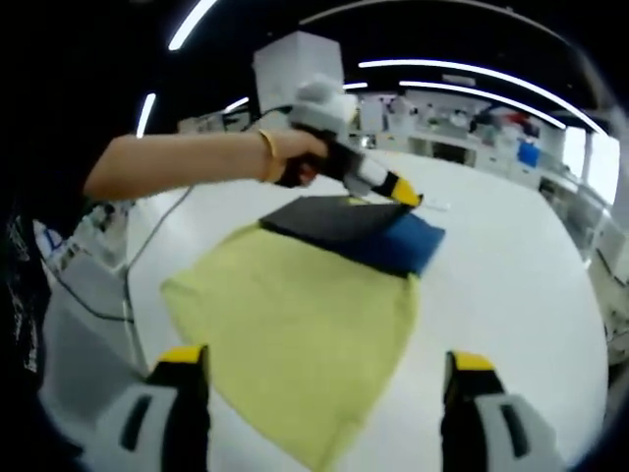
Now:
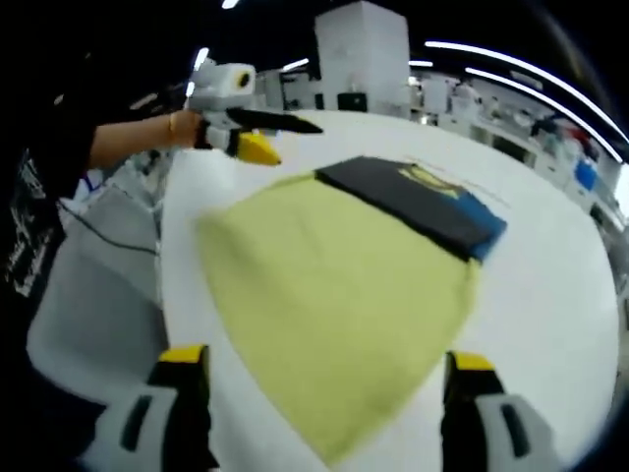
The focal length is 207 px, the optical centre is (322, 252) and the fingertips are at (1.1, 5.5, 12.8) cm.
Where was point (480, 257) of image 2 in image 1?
[418, 270]
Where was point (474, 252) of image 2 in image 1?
[412, 267]
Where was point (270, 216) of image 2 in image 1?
[225, 271]
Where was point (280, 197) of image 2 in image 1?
[233, 250]
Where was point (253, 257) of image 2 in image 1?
[216, 309]
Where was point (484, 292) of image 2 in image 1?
[425, 304]
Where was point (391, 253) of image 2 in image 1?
[333, 286]
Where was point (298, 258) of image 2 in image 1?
[255, 305]
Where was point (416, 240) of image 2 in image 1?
[355, 269]
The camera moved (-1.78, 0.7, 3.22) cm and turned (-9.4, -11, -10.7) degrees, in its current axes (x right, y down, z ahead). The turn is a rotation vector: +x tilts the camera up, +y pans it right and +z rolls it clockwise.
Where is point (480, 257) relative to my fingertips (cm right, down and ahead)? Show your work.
Match in image 1: (418, 270)
Lens distortion: too large to triangulate
Depth by eye ≈ 18.5 cm
Right of the camera ≈ 18.0 cm
Down from the camera ≈ 0.5 cm
Offset = (right, down, depth) - fingertips = (18.0, 0.5, 18.5) - (1.1, 5.5, 12.8) = (16.9, -5.0, 5.7) cm
Is that point where the fingertips would close? no
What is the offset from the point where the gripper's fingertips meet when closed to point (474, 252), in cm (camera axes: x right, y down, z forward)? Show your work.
Match in image 1: (412, 267)
Lens distortion: too large to triangulate
Depth by eye ≈ 19.3 cm
Right of the camera ≈ 17.7 cm
Down from the camera ≈ 0.0 cm
Offset = (right, down, depth) - fingertips = (17.7, 0.0, 19.3) - (1.1, 5.5, 12.8) = (16.6, -5.5, 6.5) cm
Is that point where the fingertips would close? no
